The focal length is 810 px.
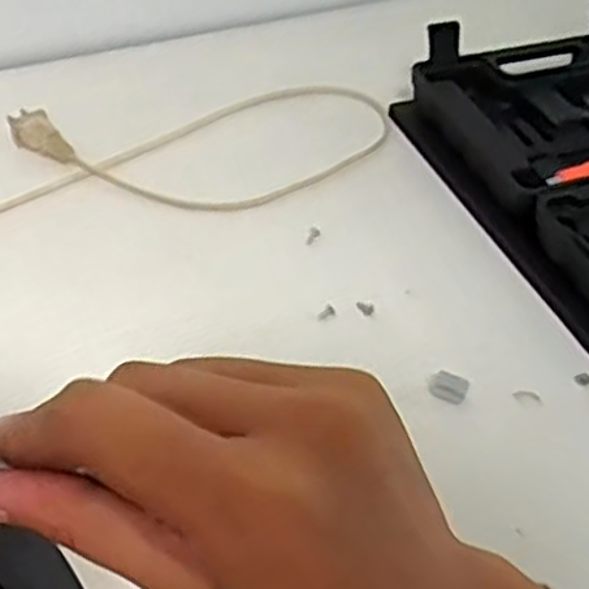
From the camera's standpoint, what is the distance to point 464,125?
1.949ft

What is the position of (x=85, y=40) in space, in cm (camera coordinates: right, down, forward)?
(-17.0, -20.1, 73.2)

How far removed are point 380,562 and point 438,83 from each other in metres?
0.523

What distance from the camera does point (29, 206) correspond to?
1.846 ft

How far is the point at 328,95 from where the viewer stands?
67.2 cm

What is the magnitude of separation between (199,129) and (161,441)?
0.508 m

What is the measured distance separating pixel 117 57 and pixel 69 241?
26.6cm

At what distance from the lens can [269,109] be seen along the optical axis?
656mm

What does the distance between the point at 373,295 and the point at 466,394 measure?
9.3 centimetres

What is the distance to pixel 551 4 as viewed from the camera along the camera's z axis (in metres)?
0.806

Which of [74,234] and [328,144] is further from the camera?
[328,144]

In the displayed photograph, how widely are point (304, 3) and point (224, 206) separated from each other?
29.8 centimetres

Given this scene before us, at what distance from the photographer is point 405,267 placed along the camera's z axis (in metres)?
0.528

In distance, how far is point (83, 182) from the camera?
57.6 cm

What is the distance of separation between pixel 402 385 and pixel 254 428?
12.17 inches

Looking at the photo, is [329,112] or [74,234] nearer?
[74,234]

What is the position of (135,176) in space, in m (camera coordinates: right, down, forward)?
(-0.108, -0.077, 0.590)

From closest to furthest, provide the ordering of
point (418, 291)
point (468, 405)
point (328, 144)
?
point (468, 405)
point (418, 291)
point (328, 144)

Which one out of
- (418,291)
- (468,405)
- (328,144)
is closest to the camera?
(468,405)

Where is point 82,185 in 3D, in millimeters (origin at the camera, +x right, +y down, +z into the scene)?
(-140, -68, 575)

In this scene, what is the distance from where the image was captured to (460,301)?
51.0cm

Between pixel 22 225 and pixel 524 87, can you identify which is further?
pixel 524 87

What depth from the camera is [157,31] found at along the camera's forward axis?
739mm
